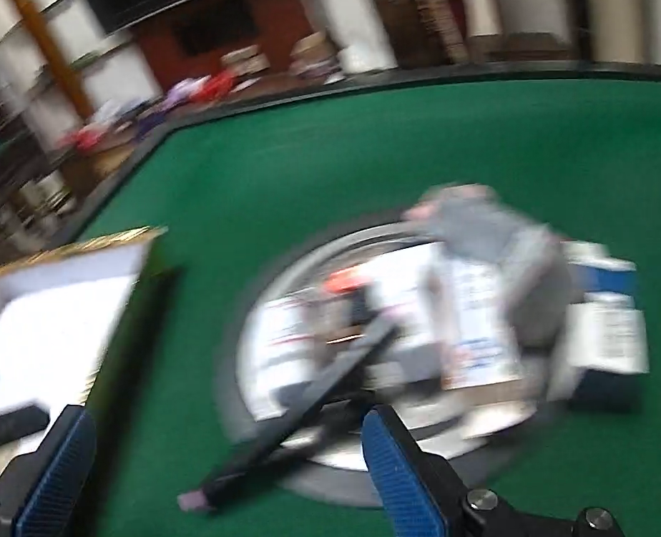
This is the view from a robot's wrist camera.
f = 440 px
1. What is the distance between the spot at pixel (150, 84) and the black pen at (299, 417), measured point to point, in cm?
270 centimeters
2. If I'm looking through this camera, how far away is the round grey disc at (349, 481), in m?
0.19 meters
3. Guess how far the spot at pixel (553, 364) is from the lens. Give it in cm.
21 centimeters
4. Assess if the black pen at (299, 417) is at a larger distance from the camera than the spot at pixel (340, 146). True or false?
False
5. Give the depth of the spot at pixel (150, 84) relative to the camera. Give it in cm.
238 centimeters
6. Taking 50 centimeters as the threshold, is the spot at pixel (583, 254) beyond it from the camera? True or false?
False
